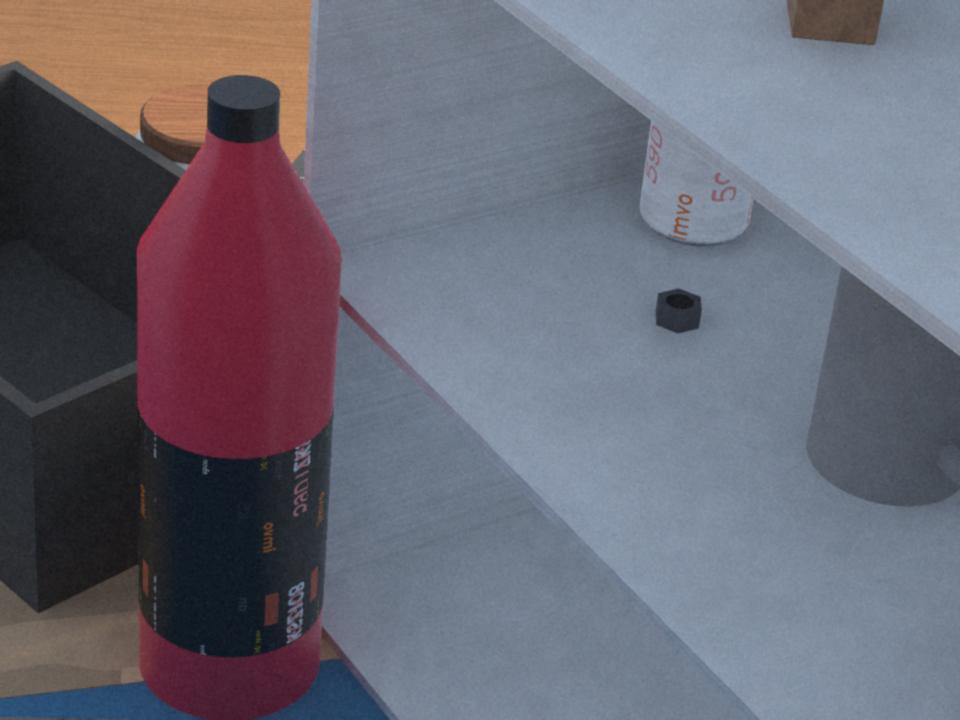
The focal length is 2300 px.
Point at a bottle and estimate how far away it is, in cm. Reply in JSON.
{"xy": [235, 420], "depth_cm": 99.0}
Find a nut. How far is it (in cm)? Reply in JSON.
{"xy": [678, 310], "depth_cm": 102.3}
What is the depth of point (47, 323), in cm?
134.6
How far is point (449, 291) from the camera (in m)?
1.040
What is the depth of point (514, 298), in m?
1.039
